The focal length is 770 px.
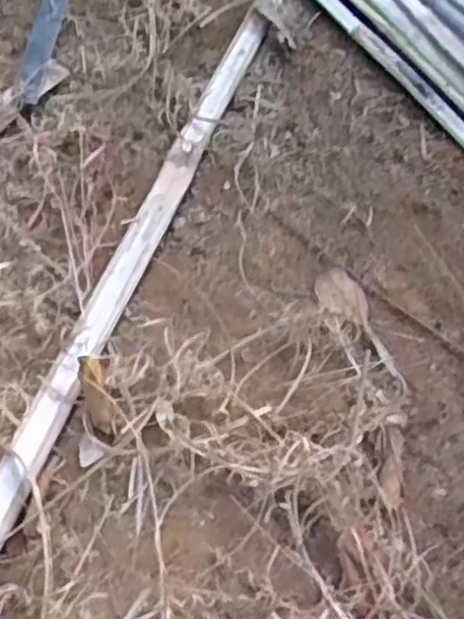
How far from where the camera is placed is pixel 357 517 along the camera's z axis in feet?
2.010

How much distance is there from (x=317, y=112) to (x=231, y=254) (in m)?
0.254

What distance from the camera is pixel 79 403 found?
2.149 feet

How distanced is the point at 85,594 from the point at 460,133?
2.234ft

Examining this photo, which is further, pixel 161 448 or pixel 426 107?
pixel 426 107

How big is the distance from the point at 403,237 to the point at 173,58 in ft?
1.239

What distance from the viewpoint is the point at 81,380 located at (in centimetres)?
65.5

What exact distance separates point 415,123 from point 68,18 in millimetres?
454

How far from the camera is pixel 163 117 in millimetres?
877

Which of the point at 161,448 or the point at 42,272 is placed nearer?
the point at 161,448

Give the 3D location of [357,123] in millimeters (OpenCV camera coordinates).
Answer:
(149, -222, 936)

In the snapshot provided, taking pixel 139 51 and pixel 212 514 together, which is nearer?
pixel 212 514

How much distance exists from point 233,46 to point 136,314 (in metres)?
0.419

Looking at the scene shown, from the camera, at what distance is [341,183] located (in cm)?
86.8

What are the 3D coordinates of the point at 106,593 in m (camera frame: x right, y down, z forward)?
(-0.094, 0.213, 0.574)

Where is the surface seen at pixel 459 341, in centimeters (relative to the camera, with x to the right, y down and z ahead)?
(22.2, 3.1, 76.7)

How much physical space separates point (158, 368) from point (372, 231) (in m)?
0.295

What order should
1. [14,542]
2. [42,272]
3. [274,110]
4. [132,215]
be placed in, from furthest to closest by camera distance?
[274,110]
[132,215]
[42,272]
[14,542]

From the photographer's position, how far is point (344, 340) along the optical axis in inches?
29.12

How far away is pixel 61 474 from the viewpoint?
24.71 inches

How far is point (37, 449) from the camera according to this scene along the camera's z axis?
62.4 cm

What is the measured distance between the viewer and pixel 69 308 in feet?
2.373

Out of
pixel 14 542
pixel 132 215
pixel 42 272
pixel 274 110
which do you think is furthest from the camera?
pixel 274 110
